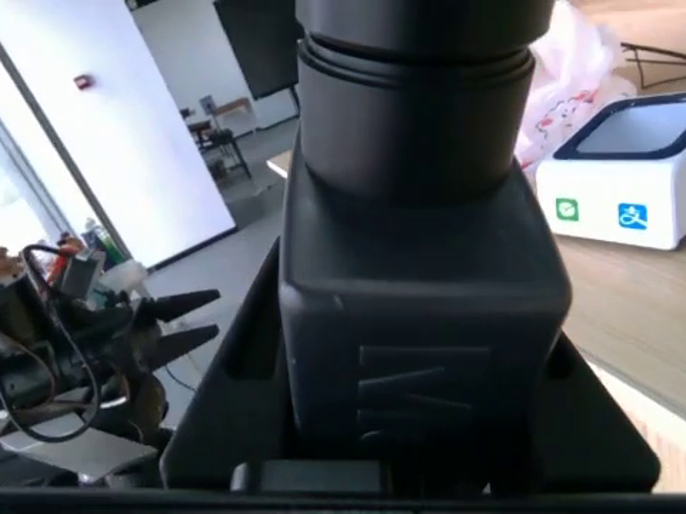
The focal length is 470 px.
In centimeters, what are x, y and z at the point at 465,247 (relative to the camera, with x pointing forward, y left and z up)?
(6.4, -1.7, 0.1)

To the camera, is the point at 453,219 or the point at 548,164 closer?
the point at 453,219

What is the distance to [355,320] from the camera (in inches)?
2.38

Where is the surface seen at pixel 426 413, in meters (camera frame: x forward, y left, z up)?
(0.072, -0.013, -0.024)

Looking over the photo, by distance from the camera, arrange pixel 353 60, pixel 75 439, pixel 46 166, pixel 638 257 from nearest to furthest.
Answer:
pixel 353 60 → pixel 638 257 → pixel 75 439 → pixel 46 166

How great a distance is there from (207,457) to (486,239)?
51mm

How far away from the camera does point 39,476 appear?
462 millimetres

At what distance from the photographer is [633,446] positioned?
71 millimetres

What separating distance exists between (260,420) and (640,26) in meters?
0.826

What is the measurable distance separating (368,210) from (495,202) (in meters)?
0.020

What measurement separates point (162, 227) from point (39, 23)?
1.446 meters

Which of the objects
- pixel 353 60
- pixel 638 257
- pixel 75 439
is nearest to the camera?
pixel 353 60

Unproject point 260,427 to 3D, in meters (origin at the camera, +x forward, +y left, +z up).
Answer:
(0.072, 0.013, -0.026)

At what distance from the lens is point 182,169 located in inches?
129.83

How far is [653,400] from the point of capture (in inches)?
7.99

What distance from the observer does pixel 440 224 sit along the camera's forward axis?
0.067 m

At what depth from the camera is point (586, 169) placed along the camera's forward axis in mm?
308

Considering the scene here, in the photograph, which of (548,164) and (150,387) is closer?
(548,164)

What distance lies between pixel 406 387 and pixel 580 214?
0.991 ft

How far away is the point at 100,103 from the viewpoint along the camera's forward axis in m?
3.058

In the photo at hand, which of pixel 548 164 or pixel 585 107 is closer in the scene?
pixel 548 164

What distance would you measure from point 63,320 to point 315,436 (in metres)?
0.438

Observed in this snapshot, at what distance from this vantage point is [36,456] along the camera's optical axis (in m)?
0.446
